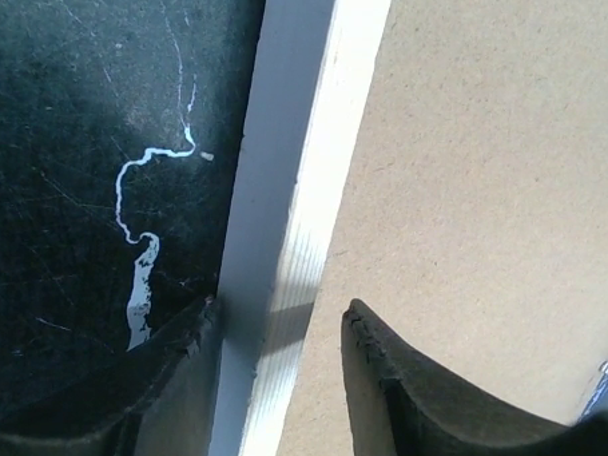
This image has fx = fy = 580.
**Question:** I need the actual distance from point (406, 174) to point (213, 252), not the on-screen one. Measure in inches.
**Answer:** 2.3

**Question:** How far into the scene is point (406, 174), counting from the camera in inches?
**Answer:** 6.4

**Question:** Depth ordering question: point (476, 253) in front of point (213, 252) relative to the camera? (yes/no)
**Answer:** No.

